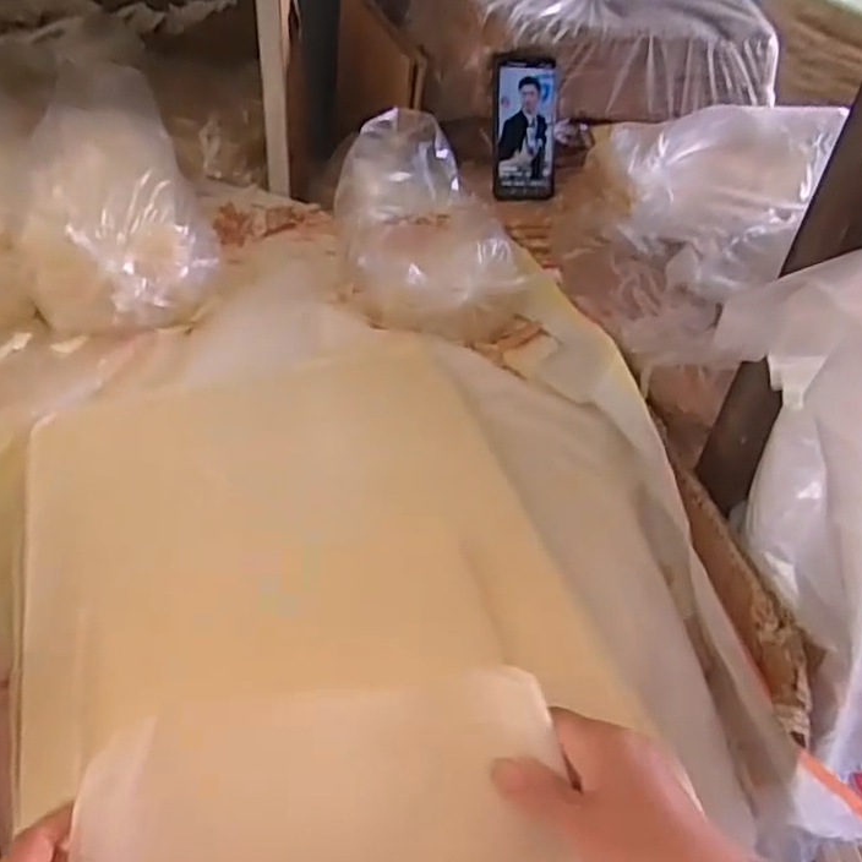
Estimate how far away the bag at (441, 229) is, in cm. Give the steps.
Edge pixels: (362, 126), (493, 335)
Real size ≈ 25.6 cm
Apparent size = √((493 − 362)² + (335 − 126)²) = 247 px
Focal length ≈ 760 px
Depth = focal length × real size ÷ apparent size = 760 × 25.6 ÷ 247 = 78.8 cm
